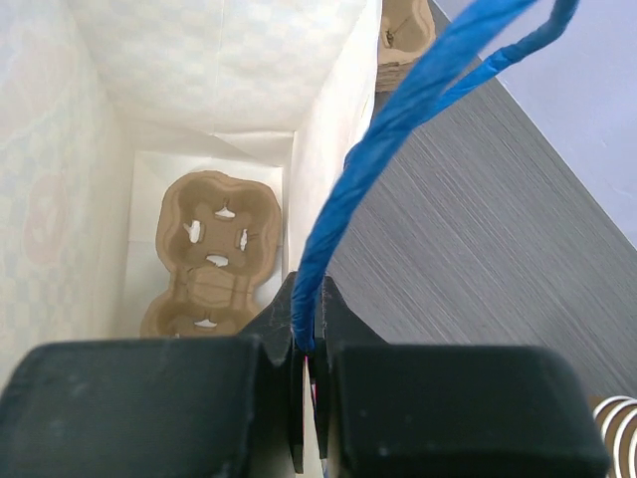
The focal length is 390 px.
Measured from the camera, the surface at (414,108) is 6.2 cm away.
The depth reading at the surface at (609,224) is 51.7 cm.
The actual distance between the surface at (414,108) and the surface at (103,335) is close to 28.5 cm.
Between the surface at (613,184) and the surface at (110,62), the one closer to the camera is the surface at (110,62).
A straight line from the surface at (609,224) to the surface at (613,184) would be 6.0 cm long.
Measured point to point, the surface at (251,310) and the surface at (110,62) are 18.8 cm apart.
